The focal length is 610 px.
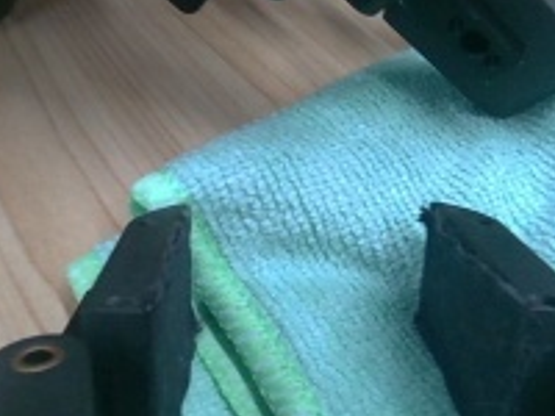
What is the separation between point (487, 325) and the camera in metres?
0.076

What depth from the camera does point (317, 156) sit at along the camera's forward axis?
0.123 meters

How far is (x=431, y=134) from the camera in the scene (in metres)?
0.126

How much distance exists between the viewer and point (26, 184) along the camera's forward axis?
0.138 m

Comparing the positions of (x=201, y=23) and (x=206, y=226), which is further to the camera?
(x=201, y=23)

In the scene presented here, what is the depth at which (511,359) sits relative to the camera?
71mm

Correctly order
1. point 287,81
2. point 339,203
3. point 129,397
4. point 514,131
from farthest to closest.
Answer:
point 287,81 → point 514,131 → point 339,203 → point 129,397

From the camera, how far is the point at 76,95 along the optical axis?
15.4cm

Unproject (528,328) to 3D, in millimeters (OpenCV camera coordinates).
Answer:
(28, 14, 68)

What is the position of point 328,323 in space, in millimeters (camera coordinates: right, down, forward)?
(8, 18, 93)

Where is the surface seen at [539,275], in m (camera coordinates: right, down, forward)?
(0.032, 0.008, 0.074)

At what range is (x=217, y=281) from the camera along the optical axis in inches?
3.81

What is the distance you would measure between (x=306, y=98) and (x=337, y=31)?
42 mm

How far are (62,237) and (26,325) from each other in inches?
0.83

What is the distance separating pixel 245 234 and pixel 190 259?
1.2cm

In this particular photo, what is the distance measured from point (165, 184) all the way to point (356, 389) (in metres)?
0.049

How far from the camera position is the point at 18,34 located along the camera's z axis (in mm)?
168

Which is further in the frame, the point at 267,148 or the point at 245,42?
the point at 245,42

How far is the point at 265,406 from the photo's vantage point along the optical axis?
8.8cm

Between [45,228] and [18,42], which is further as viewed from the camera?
[18,42]

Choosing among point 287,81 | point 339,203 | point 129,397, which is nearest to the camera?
point 129,397

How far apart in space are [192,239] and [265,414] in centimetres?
3.0
